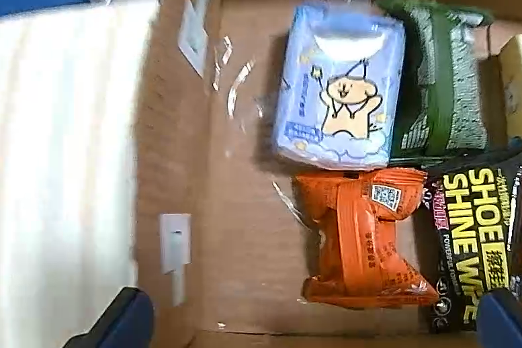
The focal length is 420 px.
Input: What's the minimum gripper opening that fits around the blue pack at pixel (345, 56)?
A: 31 mm B: 66 mm
Output: B: 66 mm
Input: What's the distance from my viewpoint to the orange packet at pixel (357, 211)?
A: 214 mm B: 389 mm
Output: A: 214 mm
Input: dist the blue pack at pixel (345, 56) to the cardboard box at pixel (237, 342)?
A: 178 mm B: 82 mm
Output: A: 178 mm
